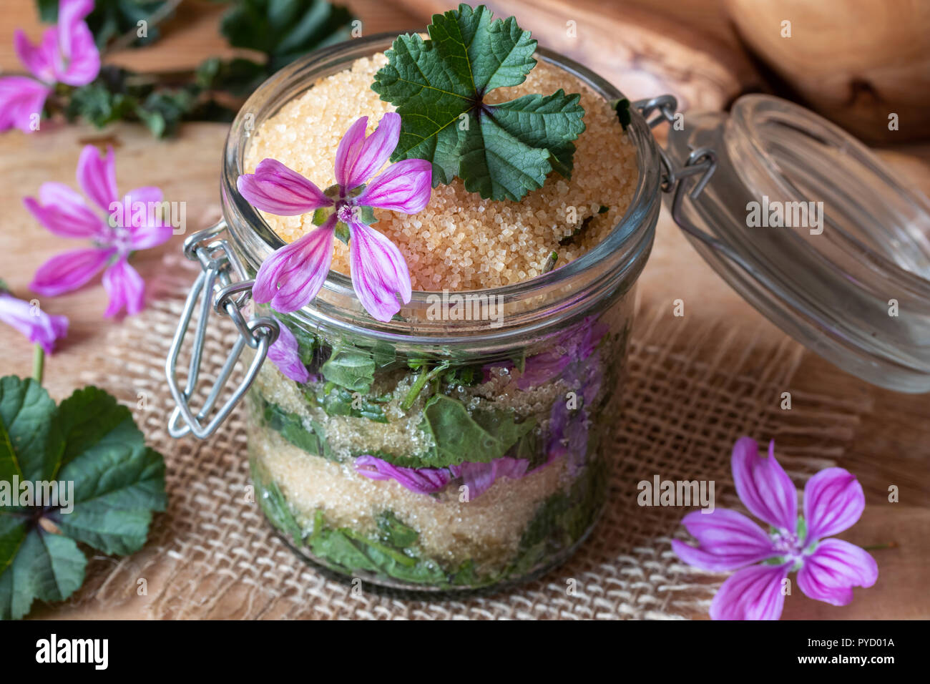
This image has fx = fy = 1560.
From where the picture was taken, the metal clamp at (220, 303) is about 32.4cm away.
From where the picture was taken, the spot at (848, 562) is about 36.4cm away.
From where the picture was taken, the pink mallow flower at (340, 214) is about 31.1cm away.
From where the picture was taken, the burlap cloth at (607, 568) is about 38.1cm away.
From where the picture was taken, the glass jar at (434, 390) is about 32.0cm away.
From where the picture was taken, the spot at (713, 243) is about 36.7cm away.
